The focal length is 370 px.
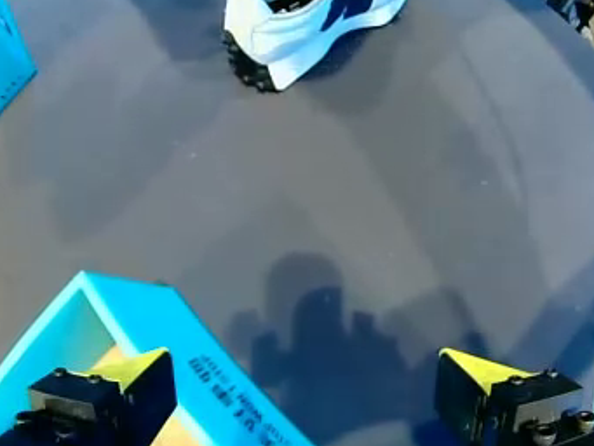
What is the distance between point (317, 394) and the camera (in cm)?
30.9

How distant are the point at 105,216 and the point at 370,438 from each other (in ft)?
1.15

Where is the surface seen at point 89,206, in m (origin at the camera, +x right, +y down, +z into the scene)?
(-0.232, -0.018, 0.367)

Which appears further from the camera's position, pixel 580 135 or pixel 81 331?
pixel 580 135

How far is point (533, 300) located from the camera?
0.31 meters

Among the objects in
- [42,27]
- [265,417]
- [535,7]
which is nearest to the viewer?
[265,417]

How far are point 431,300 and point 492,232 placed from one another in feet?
0.31

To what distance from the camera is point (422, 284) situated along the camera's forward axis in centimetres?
32.5

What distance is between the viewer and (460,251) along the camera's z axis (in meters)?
0.33

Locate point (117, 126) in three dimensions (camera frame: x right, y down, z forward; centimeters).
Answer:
(-21.2, -11.3, 38.7)

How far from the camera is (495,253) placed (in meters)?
0.33

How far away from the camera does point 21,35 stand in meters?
0.46

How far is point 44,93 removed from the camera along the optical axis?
0.41 metres

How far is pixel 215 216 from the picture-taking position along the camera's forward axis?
353 mm

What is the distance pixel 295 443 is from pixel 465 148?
1.073ft

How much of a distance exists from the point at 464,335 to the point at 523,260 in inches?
3.90

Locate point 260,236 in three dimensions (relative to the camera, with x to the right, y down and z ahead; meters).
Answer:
(-0.034, 0.012, 0.346)

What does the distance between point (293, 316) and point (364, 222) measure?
0.11 metres

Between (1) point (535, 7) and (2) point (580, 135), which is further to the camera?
(1) point (535, 7)

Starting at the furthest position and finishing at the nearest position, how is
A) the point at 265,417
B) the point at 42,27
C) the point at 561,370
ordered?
the point at 42,27, the point at 561,370, the point at 265,417

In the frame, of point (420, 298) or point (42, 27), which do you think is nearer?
point (420, 298)

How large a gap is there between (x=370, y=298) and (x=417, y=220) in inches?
3.43

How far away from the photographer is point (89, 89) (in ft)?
1.33
